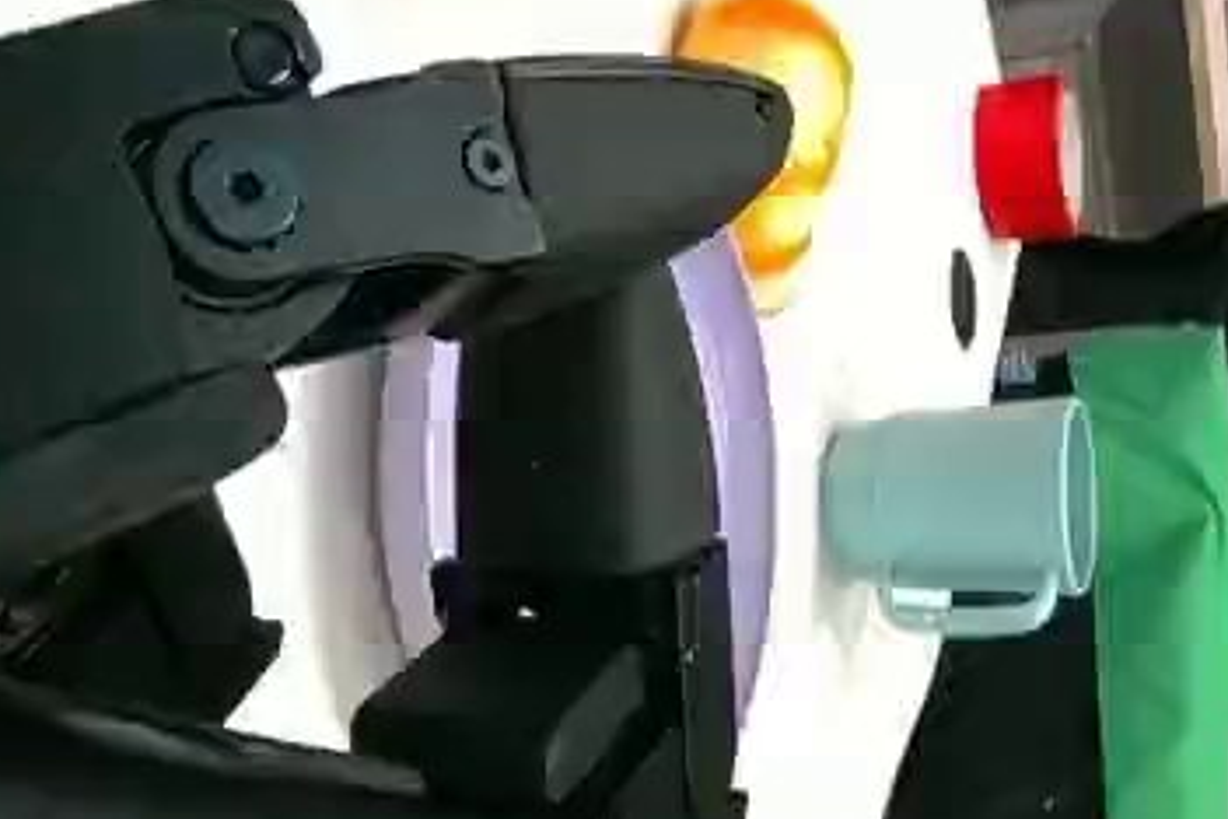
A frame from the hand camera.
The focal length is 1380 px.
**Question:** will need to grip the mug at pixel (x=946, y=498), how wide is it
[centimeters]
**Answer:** It's about 10.9 centimeters across.

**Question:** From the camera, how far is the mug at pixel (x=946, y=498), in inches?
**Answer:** 20.8 inches, roughly.

